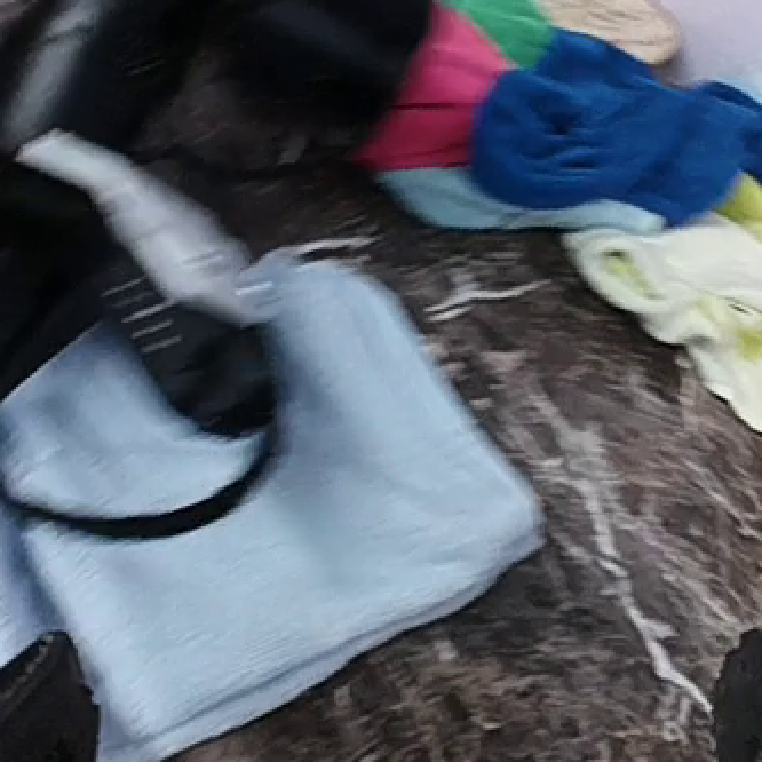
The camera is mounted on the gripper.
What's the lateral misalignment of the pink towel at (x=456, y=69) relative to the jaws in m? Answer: Seen from the wrist camera, the pink towel is offset from the fingertips by 0.026 metres to the right.
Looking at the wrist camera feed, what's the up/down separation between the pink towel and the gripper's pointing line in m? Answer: Seen from the wrist camera, the pink towel sits off the gripper axis vertically, at 0.018 metres up.
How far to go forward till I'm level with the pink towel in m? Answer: The remaining forward travel before the fingers are even with the pink towel is 0.347 metres.
